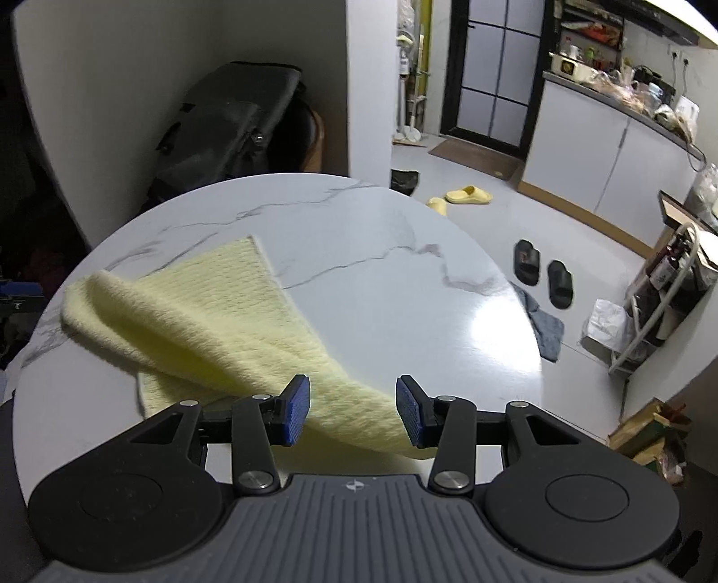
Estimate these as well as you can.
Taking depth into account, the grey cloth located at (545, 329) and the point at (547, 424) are 123.9 cm apart.
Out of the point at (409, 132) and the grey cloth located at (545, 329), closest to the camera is the grey cloth located at (545, 329).
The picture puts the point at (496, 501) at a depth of 4.7 cm.
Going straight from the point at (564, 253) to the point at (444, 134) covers 138.4 cm.
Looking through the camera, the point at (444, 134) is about 225.1 cm away.
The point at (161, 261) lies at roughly 34.9 cm from the camera.
